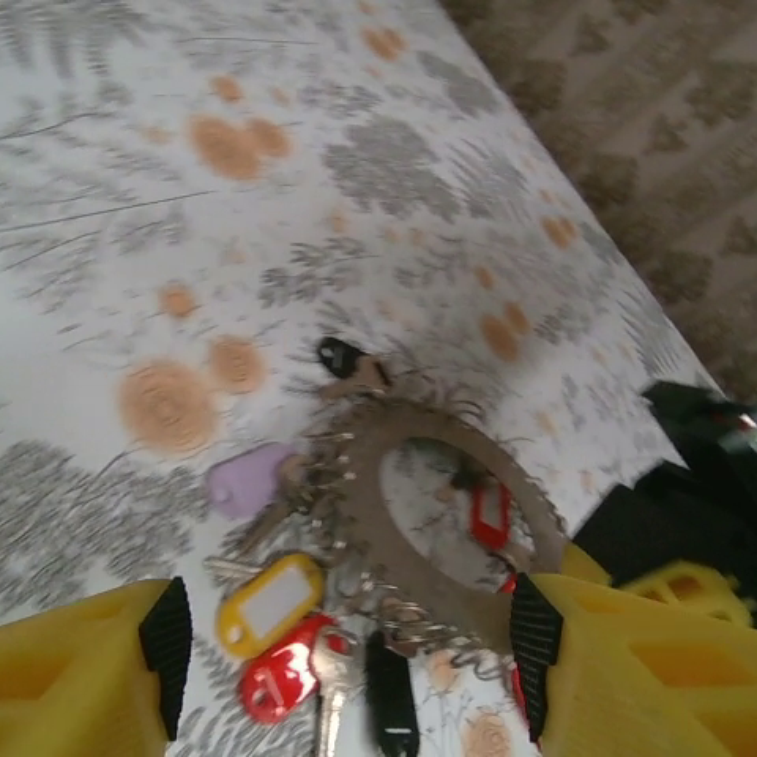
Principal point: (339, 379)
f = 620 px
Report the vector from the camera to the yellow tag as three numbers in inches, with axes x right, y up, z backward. [-1.0, -3.3, -9.0]
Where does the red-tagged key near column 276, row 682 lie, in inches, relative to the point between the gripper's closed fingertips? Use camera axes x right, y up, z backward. [-0.9, -2.9, -4.8]
